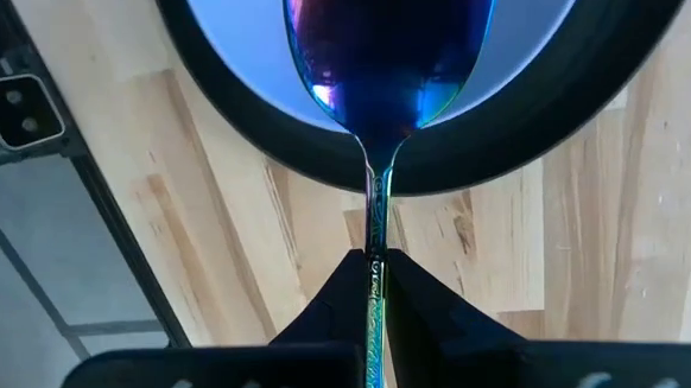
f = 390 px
Question: depth from camera for point (333, 236)
(in millimeters) Reply in plain English.
Answer: The range from the camera to point (333, 236) is 286 mm.

Question: Give me the depth of point (477, 191). (in millimeters) Reply in plain English.
Answer: Point (477, 191) is at a depth of 252 mm.

Question: Which is farther from the spot the photo was taken from, point (16, 100) or point (410, 350)? Reply in plain English.
Answer: Ranking point (16, 100) and point (410, 350) by depth, the farther comes out as point (16, 100).

Question: Of point (126, 203) and point (413, 369), which has the smaller depth? Reply in plain English.
Answer: In the depth comparison of point (126, 203) and point (413, 369), the closer one is point (413, 369).

Question: does point (422, 250) exceed 150 mm in distance from the camera
(Y/N)
Answer: Y.

Question: Tell me the distance between point (333, 236) and point (422, 250). (in millimeters) Reply in plain English.
Answer: The actual distance between point (333, 236) and point (422, 250) is close to 66 mm.

